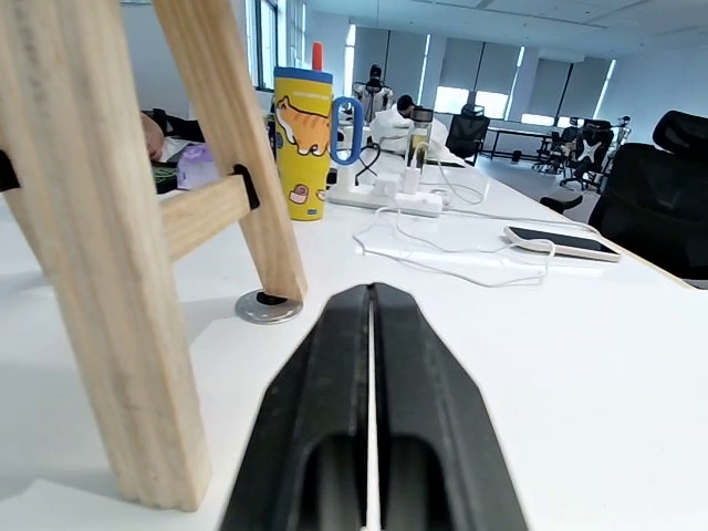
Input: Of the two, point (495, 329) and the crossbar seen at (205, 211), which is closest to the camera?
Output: the crossbar seen at (205, 211)
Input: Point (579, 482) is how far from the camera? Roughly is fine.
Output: 0.18 m
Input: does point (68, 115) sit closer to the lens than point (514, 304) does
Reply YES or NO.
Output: YES
